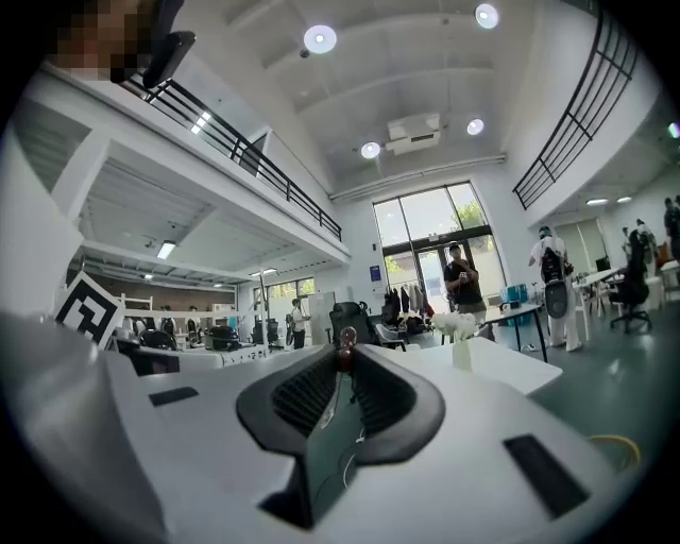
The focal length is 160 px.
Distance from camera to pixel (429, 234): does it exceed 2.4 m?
Yes

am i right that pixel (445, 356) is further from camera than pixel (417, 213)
No

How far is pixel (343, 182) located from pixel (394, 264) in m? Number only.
3.44

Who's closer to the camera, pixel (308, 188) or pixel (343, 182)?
pixel (308, 188)

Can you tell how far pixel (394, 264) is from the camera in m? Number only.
4.69

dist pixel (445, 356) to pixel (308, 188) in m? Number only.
4.56

